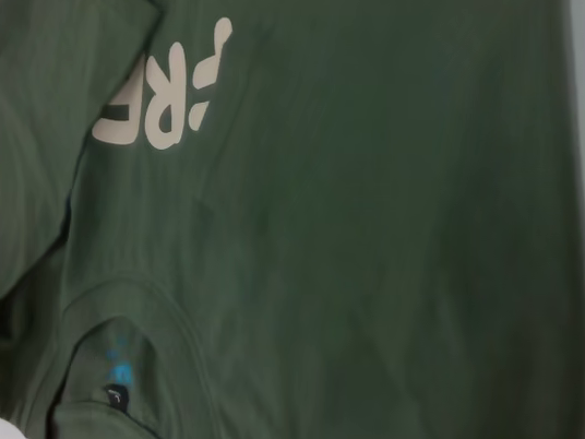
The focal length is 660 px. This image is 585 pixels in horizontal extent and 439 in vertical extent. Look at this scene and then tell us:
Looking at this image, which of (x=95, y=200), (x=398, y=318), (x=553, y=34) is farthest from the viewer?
(x=95, y=200)

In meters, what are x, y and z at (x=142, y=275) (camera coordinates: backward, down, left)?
(-0.331, 0.028, 0.075)

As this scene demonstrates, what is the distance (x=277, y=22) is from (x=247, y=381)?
0.483 ft

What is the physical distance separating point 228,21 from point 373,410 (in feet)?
0.58

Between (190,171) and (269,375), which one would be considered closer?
(269,375)

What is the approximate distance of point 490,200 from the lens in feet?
0.65

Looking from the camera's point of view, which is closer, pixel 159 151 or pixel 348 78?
pixel 348 78

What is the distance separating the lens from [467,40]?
0.669ft

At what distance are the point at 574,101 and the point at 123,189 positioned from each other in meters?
0.24

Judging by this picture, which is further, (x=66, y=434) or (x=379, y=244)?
(x=66, y=434)

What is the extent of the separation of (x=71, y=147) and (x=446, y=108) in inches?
9.74

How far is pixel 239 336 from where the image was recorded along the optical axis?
10.87 inches

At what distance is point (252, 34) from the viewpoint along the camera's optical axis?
280mm

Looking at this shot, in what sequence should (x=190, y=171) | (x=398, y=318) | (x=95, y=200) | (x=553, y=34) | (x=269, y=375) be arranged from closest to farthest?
(x=553, y=34)
(x=398, y=318)
(x=269, y=375)
(x=190, y=171)
(x=95, y=200)

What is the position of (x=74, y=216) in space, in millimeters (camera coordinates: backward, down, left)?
(-374, -2, 123)

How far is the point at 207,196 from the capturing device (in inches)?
11.62

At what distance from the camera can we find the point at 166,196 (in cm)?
32.0

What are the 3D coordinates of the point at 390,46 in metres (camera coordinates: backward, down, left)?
(-0.226, -0.059, -0.033)

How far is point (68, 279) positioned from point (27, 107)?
4.99 inches

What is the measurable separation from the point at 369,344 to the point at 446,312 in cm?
3.3

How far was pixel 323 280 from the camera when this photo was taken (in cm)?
24.3

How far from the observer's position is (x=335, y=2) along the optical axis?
0.25m

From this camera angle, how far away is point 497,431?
0.631 ft
